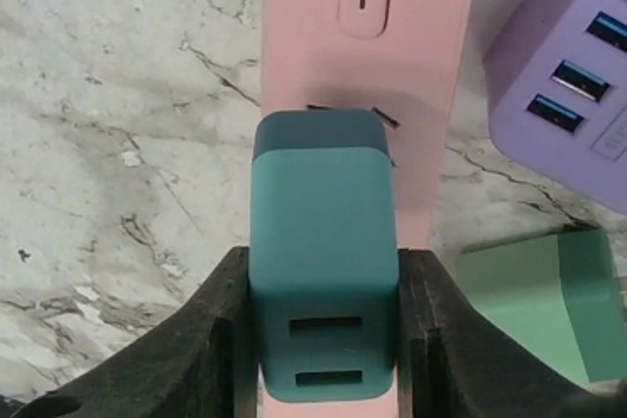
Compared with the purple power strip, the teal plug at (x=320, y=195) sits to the left in the photo.
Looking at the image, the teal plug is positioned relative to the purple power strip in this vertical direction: down.
